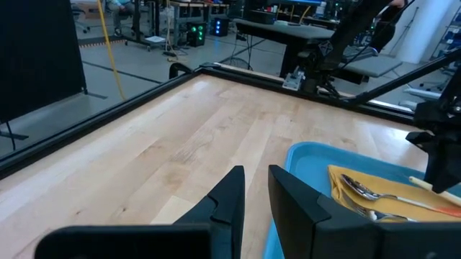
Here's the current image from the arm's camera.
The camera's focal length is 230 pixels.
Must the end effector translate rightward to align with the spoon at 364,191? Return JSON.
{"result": true}
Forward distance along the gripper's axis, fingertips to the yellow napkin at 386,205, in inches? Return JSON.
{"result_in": 8.0}
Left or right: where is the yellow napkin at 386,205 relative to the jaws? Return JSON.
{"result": "right"}
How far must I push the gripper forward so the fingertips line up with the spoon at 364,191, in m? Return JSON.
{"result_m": 0.218}
